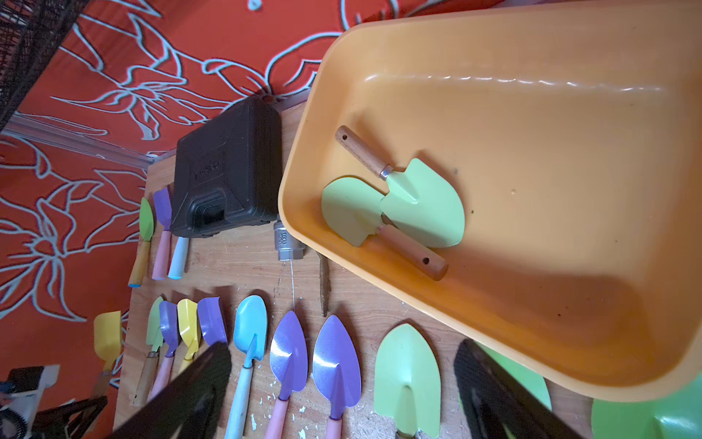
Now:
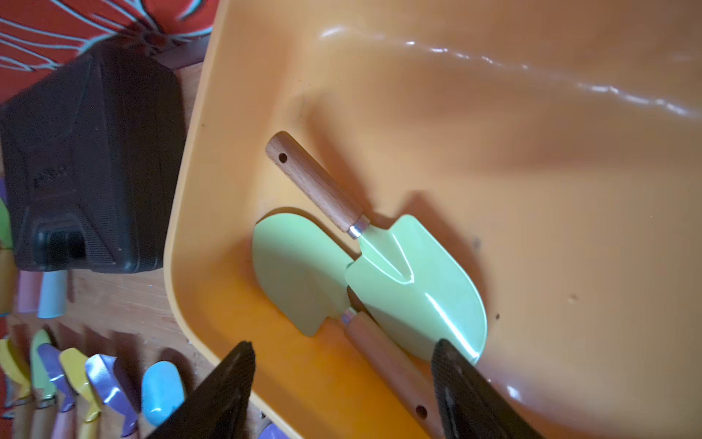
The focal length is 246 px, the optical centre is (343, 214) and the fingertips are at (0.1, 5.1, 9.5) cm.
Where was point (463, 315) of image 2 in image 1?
[450, 214]
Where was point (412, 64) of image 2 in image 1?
[415, 86]
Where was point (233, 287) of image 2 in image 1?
[311, 222]
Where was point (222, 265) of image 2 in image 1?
[305, 207]
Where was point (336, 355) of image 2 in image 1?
[374, 254]
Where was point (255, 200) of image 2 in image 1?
[324, 174]
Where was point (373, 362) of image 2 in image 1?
[396, 246]
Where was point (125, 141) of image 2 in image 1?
[256, 143]
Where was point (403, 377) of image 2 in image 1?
[414, 247]
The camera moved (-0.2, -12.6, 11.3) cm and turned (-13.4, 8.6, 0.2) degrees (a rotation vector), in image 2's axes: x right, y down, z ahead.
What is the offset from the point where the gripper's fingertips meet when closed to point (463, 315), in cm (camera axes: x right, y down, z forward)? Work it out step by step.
Same point in image 1: (450, 214)
Lens distortion: small
Without the rotation = (450, 214) rotated by (13.4, -8.6, -0.2) degrees = (411, 157)
Parallax in y = 157 - 315 = -158 px
Pixels from centre = 157 - 214 = -57 px
Depth = (focal length × move down - pixels from centre × move ahead) / parallax = (246 × (-12.6) - (-57) × 11.3) / (-158) = (-3099.6 - (-644.1)) / (-158) = -2455.5 / (-158) = 15.5 cm
Right of the camera ≈ 7.6 cm
Down from the camera ≈ 6.0 cm
From the fingertips = (right, down, depth) - fingertips = (7.6, 6.0, 15.5) - (0.1, 5.1, 9.5) = (7.5, 0.9, 6.0) cm
Is that point where the fingertips would close? no
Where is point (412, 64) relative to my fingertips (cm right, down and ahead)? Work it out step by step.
Same point in image 1: (415, 86)
Lens distortion: small, but non-square pixels can throw off triangulation
Depth ≈ 16.4 cm
Right of the camera ≈ 4.6 cm
Down from the camera ≈ -9.3 cm
From the fingertips = (right, down, depth) - fingertips = (4.6, -9.3, 16.4) - (0.1, 5.1, 9.5) = (4.5, -14.4, 6.9) cm
Is that point where the fingertips would close? no
